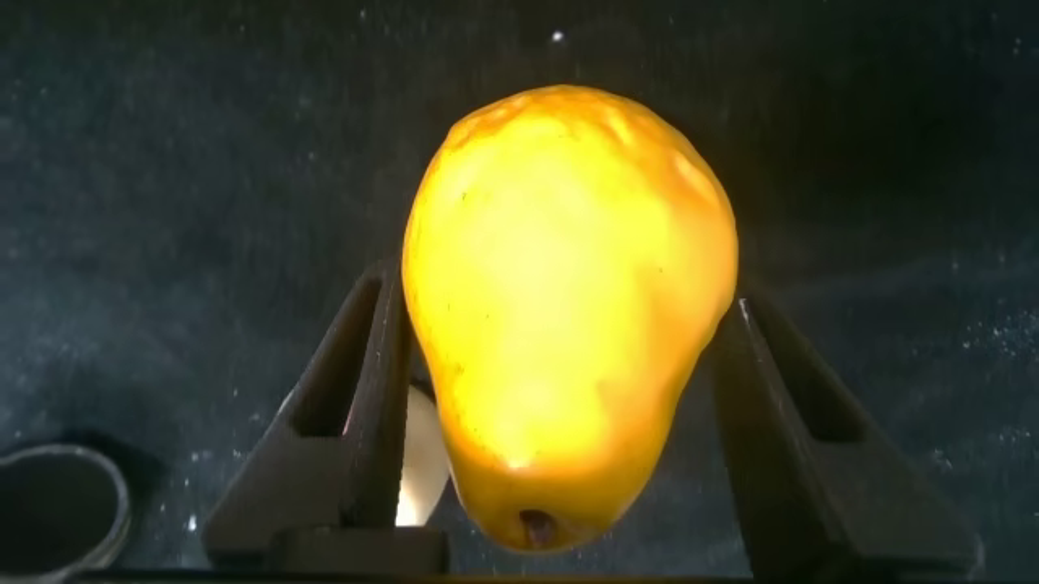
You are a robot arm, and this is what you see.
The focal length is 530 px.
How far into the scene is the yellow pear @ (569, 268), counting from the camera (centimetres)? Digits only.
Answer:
8.8
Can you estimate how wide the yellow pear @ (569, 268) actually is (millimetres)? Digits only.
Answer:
60
